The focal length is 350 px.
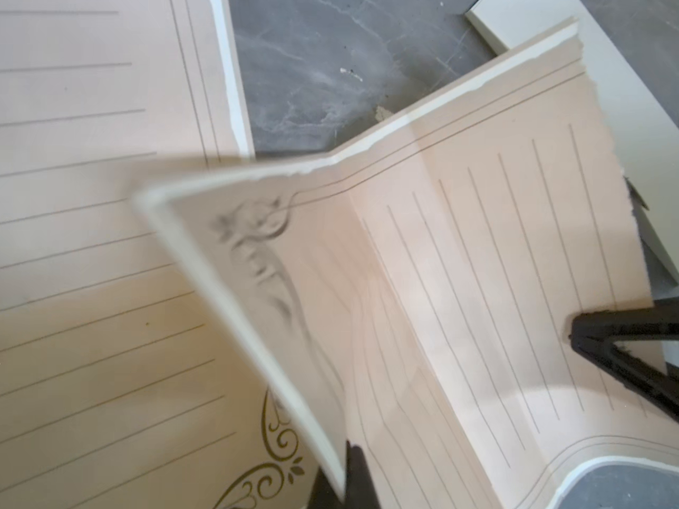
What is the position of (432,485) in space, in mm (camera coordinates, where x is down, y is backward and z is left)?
(82, -131, -35)

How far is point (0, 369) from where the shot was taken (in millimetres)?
102

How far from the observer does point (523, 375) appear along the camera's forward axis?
0.484ft

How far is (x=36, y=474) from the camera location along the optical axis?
10.0 centimetres

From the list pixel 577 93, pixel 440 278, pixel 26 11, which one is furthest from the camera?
pixel 440 278

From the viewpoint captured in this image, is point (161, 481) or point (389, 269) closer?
point (161, 481)

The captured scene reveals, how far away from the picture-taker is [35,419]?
10.2 cm

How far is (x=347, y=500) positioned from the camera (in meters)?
0.071

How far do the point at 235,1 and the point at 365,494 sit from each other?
0.182 m

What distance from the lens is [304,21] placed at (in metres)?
0.170

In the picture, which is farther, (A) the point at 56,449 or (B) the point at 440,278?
(B) the point at 440,278

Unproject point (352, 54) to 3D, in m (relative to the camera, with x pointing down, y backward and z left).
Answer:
(-0.092, -0.177, -0.006)

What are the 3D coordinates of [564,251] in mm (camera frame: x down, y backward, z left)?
(-1, -129, -82)

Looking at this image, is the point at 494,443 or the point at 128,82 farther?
the point at 494,443

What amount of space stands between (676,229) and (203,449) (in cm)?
32.5

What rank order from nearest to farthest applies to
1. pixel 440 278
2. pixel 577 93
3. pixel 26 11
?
pixel 26 11
pixel 577 93
pixel 440 278

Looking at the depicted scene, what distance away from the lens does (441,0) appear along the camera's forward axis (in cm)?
20.9

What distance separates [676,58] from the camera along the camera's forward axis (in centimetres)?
30.7

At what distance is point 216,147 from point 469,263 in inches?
4.04

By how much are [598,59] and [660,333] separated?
228 millimetres

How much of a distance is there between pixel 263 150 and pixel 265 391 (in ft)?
0.296

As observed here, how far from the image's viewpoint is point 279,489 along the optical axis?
122mm
